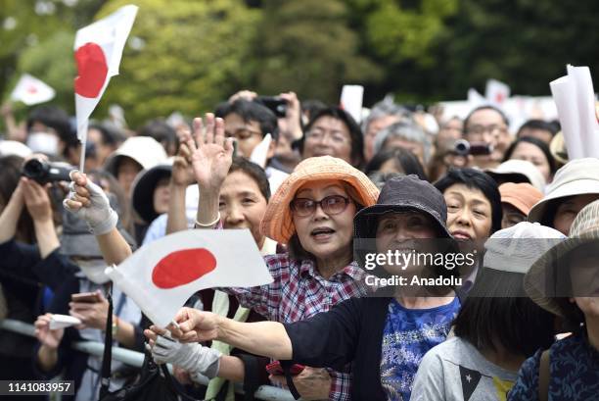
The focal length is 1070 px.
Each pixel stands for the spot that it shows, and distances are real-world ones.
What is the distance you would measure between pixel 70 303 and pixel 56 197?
1190mm

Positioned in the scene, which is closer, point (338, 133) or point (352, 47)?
point (338, 133)

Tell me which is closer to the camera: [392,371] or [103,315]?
[392,371]

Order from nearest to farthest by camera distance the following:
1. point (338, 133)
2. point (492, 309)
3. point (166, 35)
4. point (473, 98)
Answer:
point (492, 309), point (338, 133), point (473, 98), point (166, 35)

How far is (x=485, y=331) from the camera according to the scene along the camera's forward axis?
116 inches

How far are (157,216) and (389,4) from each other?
35.7 m

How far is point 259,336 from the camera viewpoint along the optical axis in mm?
3189

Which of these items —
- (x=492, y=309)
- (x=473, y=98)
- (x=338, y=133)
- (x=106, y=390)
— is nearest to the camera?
(x=492, y=309)

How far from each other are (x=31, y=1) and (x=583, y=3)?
27.0 metres

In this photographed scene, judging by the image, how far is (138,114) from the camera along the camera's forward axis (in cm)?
3494

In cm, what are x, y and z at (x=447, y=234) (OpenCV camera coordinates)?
(46, 11, 329)

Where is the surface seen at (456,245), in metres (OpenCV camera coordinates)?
(0.49, 0.14, 3.30)

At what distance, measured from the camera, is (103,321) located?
14.5 ft

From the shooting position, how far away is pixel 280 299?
3672 millimetres

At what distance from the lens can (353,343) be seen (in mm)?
3320

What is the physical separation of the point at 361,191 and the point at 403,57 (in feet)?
118

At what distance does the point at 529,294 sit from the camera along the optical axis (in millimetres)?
2805

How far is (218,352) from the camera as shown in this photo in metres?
3.55

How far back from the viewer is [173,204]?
15.9 ft

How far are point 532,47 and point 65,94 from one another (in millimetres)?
16259

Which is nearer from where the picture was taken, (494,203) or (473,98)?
(494,203)

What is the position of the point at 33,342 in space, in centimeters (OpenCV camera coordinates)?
(-130, 69, 521)

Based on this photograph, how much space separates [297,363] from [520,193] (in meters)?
1.69
